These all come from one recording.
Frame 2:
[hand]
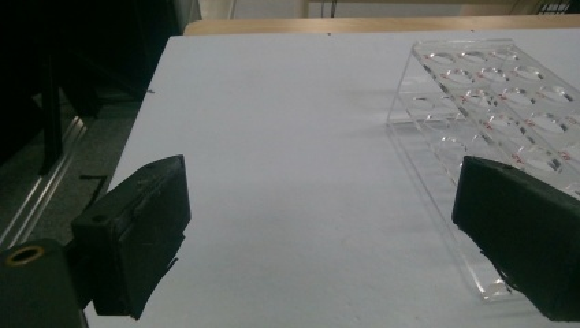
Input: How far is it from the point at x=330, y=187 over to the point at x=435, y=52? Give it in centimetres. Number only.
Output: 12.2
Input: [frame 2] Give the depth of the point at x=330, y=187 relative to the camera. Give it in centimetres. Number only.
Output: 21.3
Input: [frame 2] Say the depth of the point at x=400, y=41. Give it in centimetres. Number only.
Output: 37.7
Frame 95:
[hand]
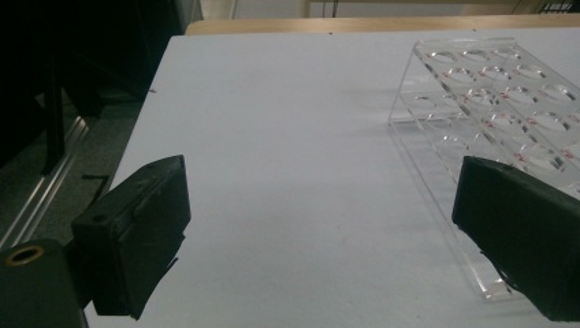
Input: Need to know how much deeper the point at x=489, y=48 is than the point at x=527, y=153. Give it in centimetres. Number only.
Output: 7.1
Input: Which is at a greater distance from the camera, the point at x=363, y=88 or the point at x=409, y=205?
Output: point at x=363, y=88
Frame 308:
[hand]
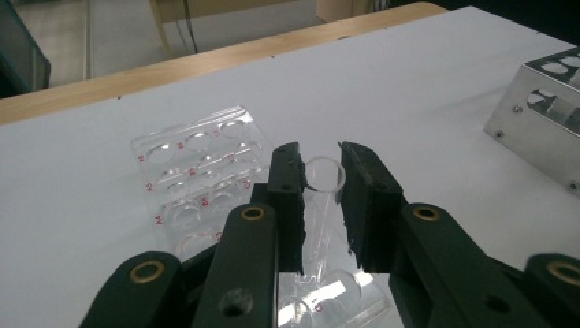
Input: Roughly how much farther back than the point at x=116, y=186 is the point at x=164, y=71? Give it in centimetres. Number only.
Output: 16.7
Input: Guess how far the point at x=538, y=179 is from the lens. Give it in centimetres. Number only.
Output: 25.5
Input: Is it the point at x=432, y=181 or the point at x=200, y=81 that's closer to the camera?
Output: point at x=432, y=181
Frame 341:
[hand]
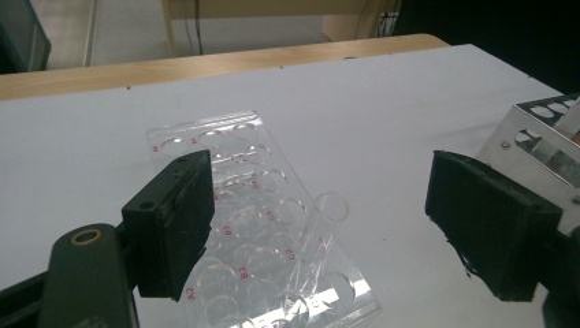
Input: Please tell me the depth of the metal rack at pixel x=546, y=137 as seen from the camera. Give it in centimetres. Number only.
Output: 25.1
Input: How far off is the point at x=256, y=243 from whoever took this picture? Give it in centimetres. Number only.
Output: 15.1
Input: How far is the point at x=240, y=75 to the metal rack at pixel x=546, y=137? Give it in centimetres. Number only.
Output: 33.4
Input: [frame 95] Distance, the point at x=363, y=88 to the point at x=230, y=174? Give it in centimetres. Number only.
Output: 16.6
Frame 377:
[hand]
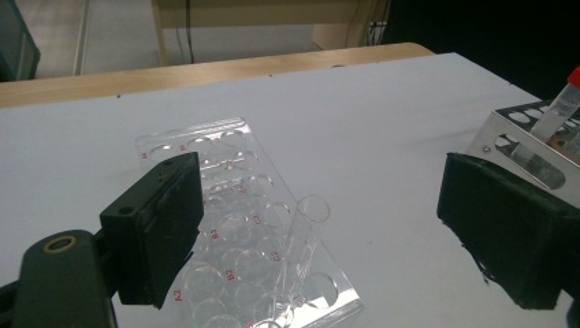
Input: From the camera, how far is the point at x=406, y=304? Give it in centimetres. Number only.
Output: 21.1
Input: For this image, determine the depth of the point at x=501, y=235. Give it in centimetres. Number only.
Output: 7.5
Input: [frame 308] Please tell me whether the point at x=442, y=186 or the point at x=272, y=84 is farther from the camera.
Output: point at x=272, y=84
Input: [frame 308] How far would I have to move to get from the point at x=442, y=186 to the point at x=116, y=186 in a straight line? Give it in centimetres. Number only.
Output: 27.9
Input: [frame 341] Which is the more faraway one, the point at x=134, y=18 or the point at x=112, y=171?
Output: point at x=134, y=18
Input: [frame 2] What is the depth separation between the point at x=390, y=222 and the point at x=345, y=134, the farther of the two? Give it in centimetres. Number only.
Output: 5.7
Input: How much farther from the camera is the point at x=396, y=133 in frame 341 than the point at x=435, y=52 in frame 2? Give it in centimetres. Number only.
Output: 13.2
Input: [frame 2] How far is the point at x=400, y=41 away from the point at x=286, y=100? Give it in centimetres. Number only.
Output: 19.6
